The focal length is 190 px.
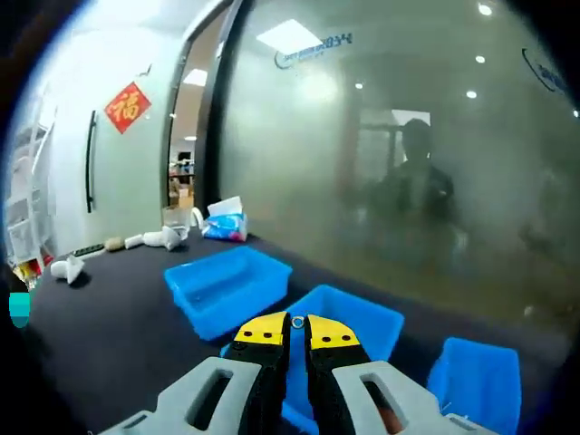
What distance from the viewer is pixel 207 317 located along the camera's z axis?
17.6cm

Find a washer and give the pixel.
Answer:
[297,321]

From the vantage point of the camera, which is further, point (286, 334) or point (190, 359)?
point (190, 359)

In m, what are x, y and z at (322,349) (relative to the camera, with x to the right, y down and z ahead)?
(0.010, 0.053, 0.068)

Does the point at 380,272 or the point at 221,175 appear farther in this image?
the point at 221,175

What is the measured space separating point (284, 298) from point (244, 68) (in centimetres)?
72.5

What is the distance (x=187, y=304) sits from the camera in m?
0.181

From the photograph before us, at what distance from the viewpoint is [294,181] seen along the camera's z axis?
0.443m

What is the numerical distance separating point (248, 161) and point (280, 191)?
0.163 m

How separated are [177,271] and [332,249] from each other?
0.306 m

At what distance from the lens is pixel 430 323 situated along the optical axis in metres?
0.221

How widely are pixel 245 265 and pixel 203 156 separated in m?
0.506

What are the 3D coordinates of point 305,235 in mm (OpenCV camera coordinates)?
(16, 27, 450)

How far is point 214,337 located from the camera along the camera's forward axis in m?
0.189

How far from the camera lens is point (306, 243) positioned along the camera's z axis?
45.2 centimetres

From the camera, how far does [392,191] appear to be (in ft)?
0.996

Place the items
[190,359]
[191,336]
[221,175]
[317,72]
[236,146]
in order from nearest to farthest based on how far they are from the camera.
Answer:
[190,359] → [191,336] → [317,72] → [236,146] → [221,175]

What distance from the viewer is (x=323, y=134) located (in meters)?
0.369
